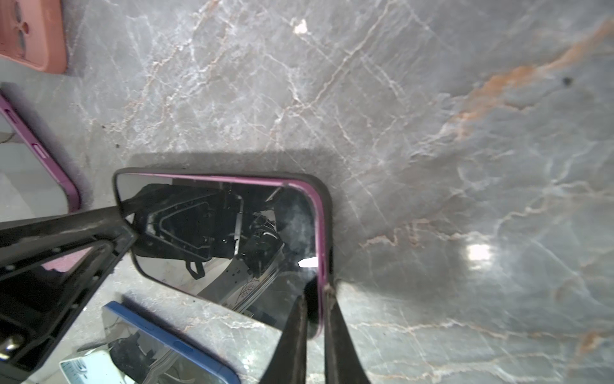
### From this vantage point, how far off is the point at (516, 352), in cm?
around 8.4 cm

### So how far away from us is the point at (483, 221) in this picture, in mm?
around 80 mm

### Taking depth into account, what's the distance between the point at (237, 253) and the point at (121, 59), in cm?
around 13.3 cm

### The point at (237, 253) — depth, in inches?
around 4.5 in

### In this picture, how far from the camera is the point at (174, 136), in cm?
around 13.0 cm

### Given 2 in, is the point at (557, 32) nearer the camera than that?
no

